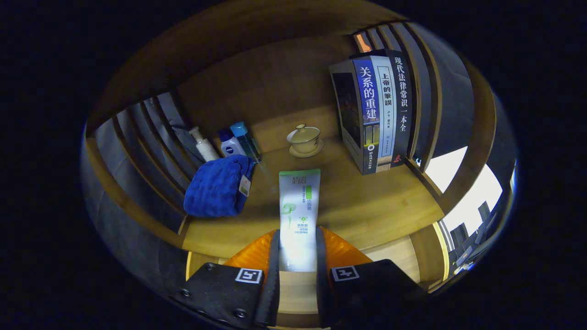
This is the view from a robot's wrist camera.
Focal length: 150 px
(1) Give me the range from the camera to the spot at column 350, row 76. I need it in cm.
Solution: 17.3
(2) Work out whether the countertop at column 367, row 206 or the spot at column 361, row 72 is the more distant one.
Solution: countertop at column 367, row 206
(3) More than 13 cm between the camera and the spot at column 401, row 100?
Solution: Yes.
(4) Seen from the camera, which is farther off, the spot at column 221, row 121 or the spot at column 358, row 105?
Solution: spot at column 221, row 121
(5) Between the spot at column 401, row 120 and the spot at column 365, row 192, which is further from where the shot was taken?
Solution: spot at column 365, row 192
(6) Report the point-to-point distance between the spot at column 401, row 100 and the countertop at column 367, row 206. I need it in cm.
Solution: 21.4
(7) Not the pixel distance, the real one: how far is the spot at column 350, row 76 from the spot at column 358, row 105, in cm?
Solution: 5.4
